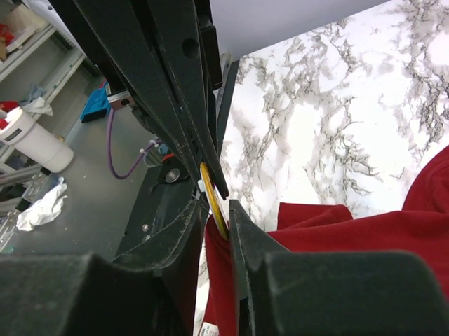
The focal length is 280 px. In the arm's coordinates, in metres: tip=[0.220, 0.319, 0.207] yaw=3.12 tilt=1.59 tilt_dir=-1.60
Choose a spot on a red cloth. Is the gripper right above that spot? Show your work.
Red cloth: pixel (417, 229)
Spot straight below the gripper: (215, 205)
Error right in the picture ≈ 0.127 m
Error up in the picture ≈ 0.047 m, ignoring height (the point only appears below the landing spot because of the viewpoint)
Picture right, in the arm's axes = (cos(yaw), sin(yaw)) = (cos(3.12), sin(3.12)) = (-1.000, 0.022)
Picture up, in the arm's axes = (-sin(yaw), cos(yaw)) = (-0.022, -1.000)
Move = error right · picture right + error up · picture up = 0.127 · (-1.000, 0.022) + 0.047 · (-0.022, -1.000) = (-0.128, -0.044) m
Target = tip + move = (0.220, 0.319) + (-0.128, -0.044) = (0.092, 0.275) m
Length of the move = √((-0.128)² + (-0.044)²) = 0.135 m
Lined up (within 0.02 m)? 0.135 ≥ 0.02, so no
